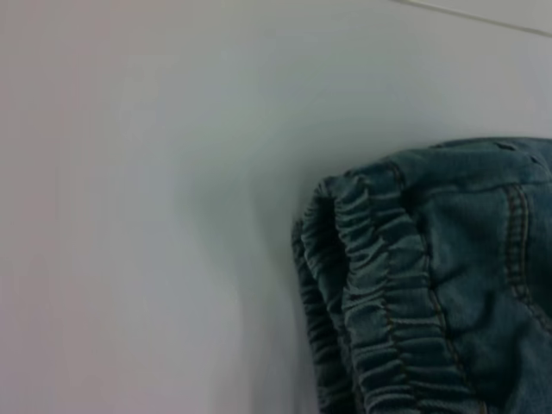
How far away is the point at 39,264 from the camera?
204 millimetres

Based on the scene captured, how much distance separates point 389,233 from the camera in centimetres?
21.5

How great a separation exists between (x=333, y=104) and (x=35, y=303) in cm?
18.1

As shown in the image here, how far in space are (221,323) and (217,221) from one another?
1.82 inches

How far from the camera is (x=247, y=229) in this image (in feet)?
0.796

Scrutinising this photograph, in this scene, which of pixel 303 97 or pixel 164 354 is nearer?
pixel 164 354

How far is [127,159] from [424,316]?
144 millimetres

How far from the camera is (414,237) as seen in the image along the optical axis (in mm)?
217

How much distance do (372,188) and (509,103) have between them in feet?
0.605

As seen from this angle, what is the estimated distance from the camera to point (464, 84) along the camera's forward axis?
1.118 ft

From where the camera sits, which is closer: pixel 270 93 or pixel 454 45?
pixel 270 93

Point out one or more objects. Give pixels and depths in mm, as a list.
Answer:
- elastic waistband (371, 302): 213 mm

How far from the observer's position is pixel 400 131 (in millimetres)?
304

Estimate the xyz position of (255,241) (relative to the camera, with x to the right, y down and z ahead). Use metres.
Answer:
(-0.007, 0.015, 0.242)

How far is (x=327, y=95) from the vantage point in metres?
0.294

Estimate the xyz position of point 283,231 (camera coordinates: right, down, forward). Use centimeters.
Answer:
(0.6, 1.0, 24.9)

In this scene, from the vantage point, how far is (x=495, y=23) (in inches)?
15.10
